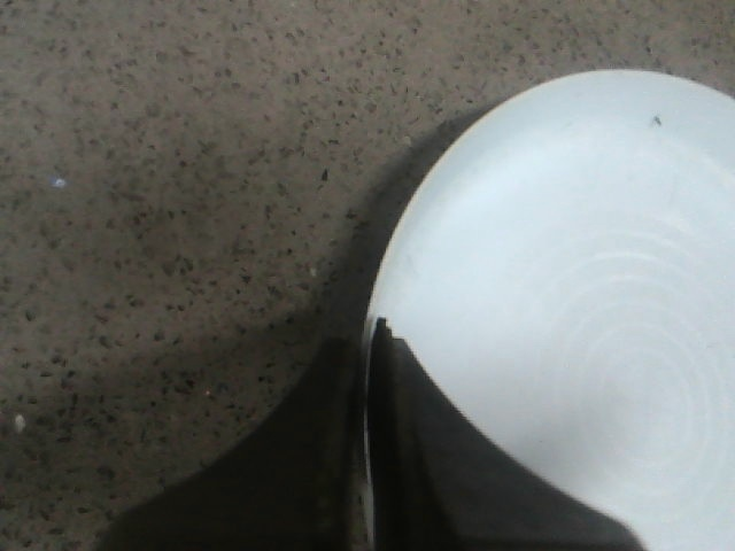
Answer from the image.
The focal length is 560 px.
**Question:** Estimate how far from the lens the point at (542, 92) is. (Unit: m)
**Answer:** 0.175 meters

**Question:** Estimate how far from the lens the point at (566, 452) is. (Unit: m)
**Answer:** 0.164 meters

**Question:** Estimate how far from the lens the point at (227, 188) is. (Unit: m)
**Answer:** 0.158 meters

